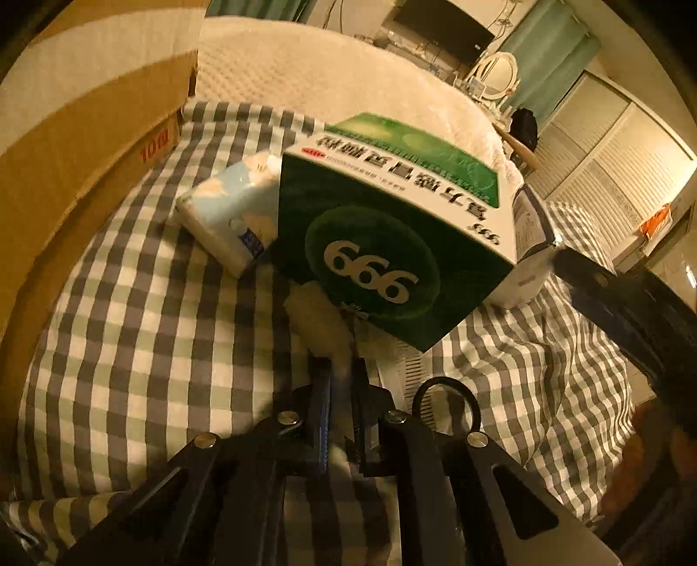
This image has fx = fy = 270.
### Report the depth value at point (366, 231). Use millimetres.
96 millimetres.

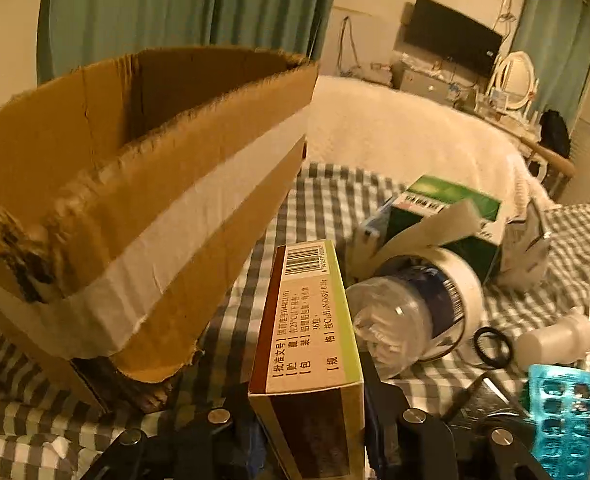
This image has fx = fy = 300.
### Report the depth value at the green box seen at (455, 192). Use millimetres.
230 millimetres.

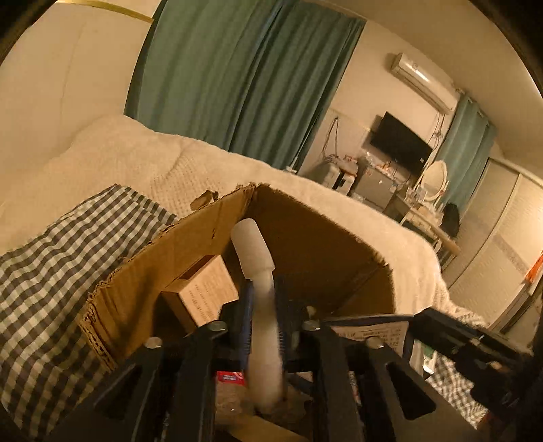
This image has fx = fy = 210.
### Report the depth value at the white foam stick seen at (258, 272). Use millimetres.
115 millimetres.

